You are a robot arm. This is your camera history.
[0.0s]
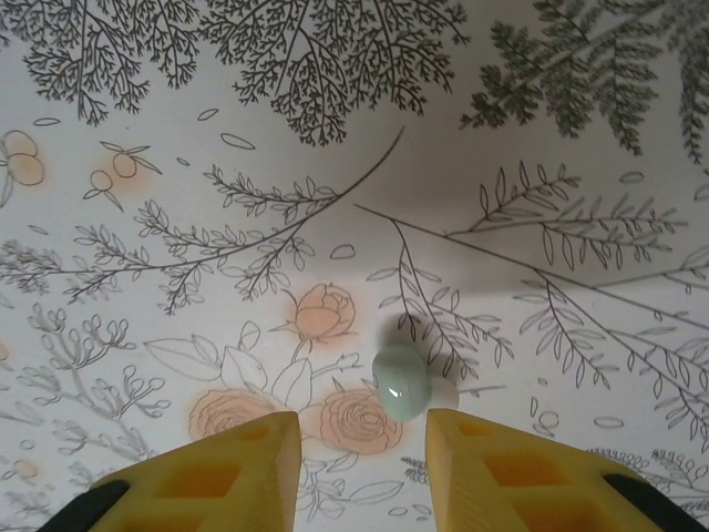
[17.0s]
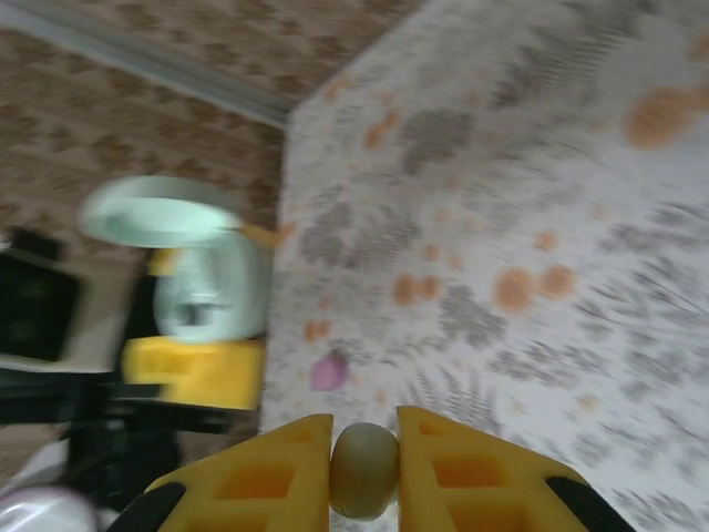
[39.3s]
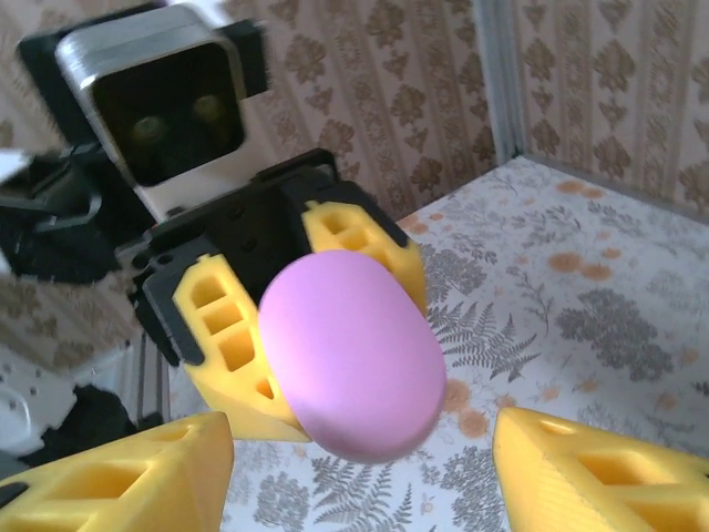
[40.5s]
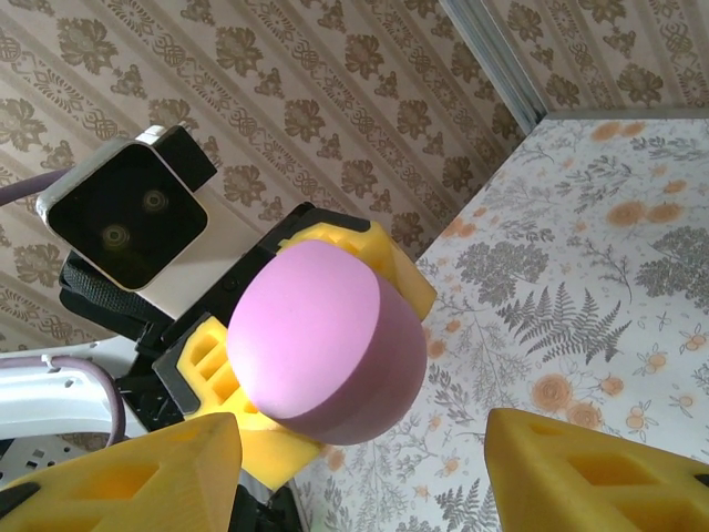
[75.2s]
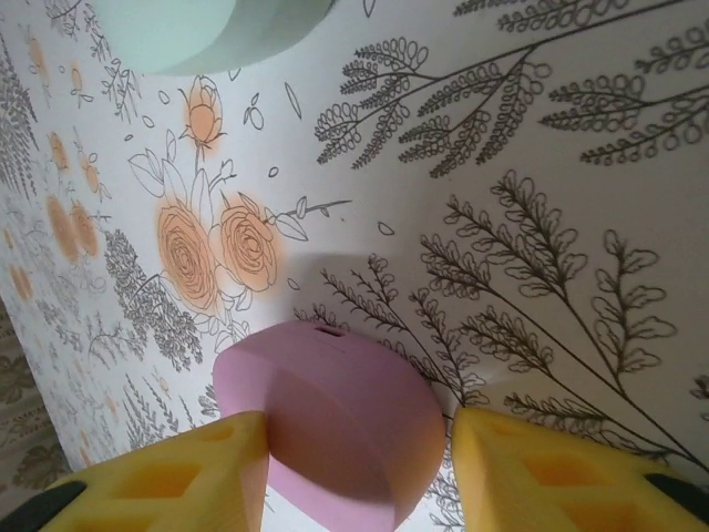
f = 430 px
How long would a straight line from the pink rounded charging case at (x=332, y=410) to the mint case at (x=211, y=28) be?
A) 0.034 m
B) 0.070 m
B
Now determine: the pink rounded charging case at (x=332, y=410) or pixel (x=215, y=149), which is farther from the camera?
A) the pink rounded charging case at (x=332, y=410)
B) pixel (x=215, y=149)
B
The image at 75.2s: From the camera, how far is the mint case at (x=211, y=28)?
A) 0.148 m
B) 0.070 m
B
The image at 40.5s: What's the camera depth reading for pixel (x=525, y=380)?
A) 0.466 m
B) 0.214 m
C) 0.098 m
A
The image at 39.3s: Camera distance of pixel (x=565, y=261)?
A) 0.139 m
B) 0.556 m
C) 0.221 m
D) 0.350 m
B
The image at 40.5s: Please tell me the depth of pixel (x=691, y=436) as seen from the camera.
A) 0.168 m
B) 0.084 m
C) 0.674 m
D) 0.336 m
D
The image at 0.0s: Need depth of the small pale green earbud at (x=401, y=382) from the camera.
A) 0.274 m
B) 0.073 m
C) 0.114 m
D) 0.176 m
C
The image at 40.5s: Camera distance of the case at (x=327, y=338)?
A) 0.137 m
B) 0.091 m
B
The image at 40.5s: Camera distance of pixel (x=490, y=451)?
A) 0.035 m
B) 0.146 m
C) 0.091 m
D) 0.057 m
C
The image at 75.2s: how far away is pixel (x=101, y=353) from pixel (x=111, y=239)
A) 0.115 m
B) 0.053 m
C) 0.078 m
A
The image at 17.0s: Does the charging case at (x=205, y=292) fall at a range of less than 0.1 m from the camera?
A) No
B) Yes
A
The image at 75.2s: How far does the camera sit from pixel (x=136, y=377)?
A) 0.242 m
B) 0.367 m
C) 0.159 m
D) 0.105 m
A
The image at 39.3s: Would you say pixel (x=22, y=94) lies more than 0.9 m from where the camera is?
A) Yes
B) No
B
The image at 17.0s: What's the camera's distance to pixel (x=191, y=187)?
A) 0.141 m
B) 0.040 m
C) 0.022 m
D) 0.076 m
A
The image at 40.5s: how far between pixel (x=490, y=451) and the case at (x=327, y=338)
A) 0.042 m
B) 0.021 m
A
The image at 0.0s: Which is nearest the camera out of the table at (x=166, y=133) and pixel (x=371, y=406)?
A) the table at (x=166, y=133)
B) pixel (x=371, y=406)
A
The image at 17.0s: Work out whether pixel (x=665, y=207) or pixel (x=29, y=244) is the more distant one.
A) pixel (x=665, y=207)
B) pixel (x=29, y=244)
A
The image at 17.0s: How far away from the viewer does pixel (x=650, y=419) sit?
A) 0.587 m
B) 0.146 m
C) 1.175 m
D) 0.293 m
D
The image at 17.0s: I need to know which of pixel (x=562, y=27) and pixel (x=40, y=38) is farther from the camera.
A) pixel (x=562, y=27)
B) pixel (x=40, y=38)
B
